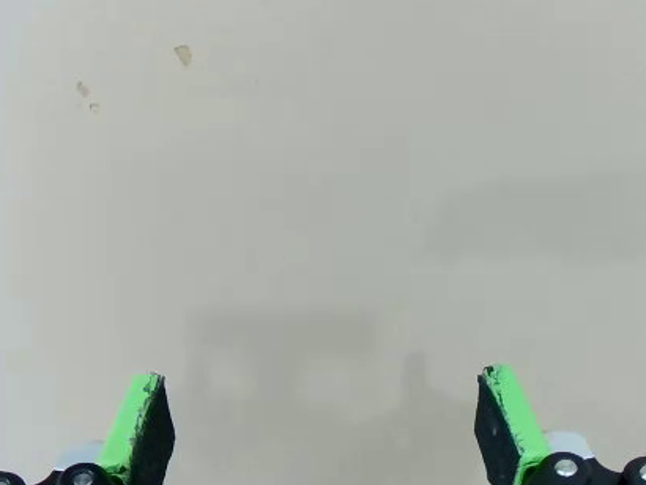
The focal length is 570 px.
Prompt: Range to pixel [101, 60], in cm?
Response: Pixel [101, 60] sits about 27.7 centimetres away.

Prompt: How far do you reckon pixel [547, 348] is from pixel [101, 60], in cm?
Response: roughly 26.1 centimetres

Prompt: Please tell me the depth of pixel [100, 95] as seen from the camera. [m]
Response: Roughly 0.275 metres.

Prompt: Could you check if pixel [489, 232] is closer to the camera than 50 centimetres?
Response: Yep.

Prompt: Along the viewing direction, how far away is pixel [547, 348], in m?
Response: Around 0.232 metres.

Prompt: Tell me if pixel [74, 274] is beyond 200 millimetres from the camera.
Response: Yep.

